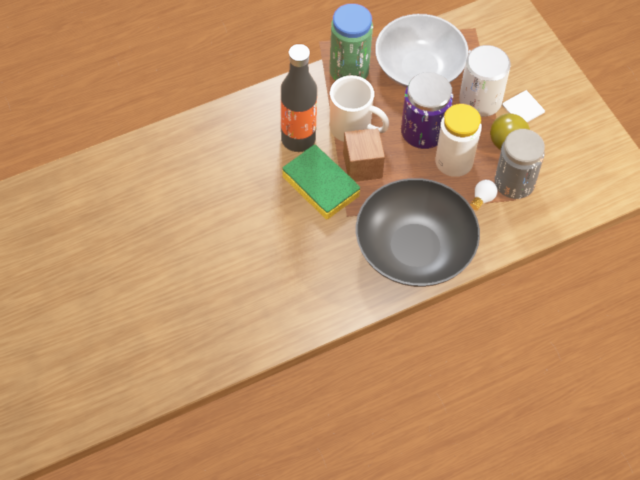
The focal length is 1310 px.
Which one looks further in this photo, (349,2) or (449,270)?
(349,2)

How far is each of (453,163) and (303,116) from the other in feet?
0.85

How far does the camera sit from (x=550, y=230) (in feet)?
7.07

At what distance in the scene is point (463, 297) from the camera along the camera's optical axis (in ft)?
10.28

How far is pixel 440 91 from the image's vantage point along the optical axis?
213.9cm

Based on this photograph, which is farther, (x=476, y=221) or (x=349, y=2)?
(x=349, y=2)

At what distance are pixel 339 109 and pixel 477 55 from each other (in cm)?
25.1

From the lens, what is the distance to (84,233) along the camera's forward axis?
2.13 m

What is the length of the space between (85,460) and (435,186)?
3.914 ft

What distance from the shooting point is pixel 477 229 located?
82.44 inches

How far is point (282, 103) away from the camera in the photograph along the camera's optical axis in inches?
83.80

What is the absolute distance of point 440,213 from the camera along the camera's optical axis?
7.051 ft

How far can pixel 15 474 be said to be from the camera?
1925 millimetres

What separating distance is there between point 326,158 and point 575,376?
3.695ft

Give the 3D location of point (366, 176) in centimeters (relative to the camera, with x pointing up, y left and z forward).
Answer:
(10.5, -7.7, 218.3)

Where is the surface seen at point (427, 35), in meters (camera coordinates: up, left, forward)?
(0.363, -0.191, 2.333)

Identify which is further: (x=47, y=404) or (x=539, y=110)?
(x=539, y=110)
